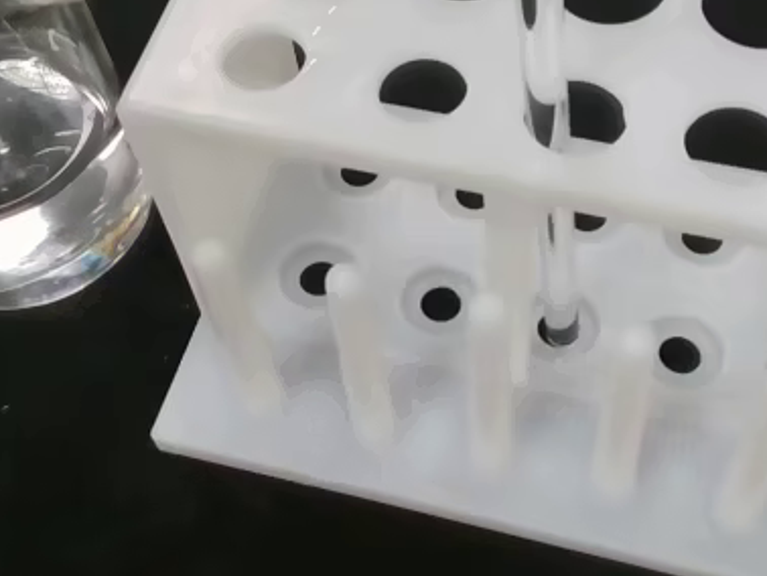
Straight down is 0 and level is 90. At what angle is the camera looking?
29°
